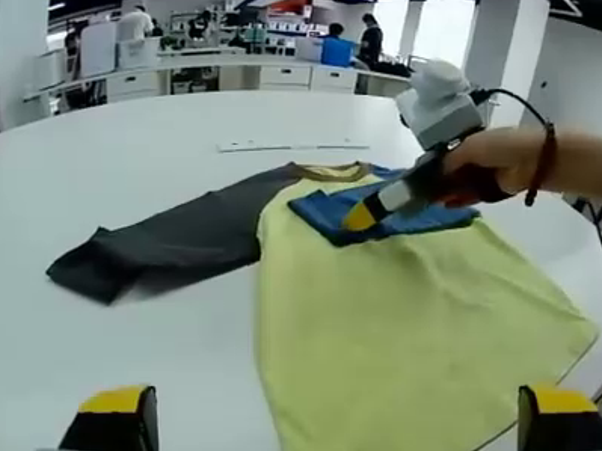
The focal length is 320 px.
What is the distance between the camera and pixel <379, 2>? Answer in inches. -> ~215.7 inches.
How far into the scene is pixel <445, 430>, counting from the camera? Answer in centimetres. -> ~17.0 centimetres.
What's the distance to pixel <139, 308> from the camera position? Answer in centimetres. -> ~25.1 centimetres.
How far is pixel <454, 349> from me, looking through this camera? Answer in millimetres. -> ~233 millimetres.
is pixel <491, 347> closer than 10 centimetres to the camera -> Nope.
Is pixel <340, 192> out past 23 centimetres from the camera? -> Yep.
